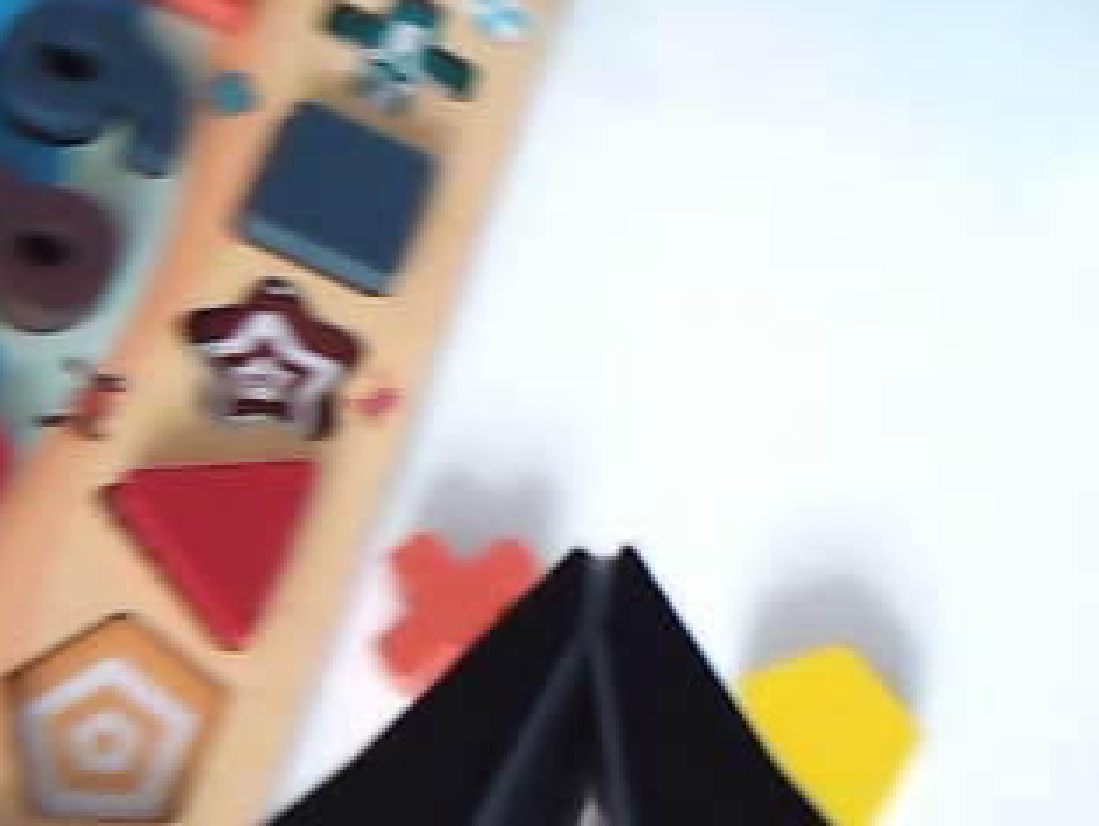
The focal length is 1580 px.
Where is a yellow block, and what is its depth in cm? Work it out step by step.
Pixel: (824, 715)
Opposite edges: (780, 662), (891, 793)
Size in pixels = √((891 − 780)² + (793 − 662)²) = 172 px
Actual size ≈ 4.1 cm
Distance = focal length × actual size ÷ size in pixels = 1580 × 4.1 ÷ 172 = 37.7 cm
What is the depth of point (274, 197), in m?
0.438
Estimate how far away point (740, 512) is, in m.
0.436
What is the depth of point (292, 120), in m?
0.452
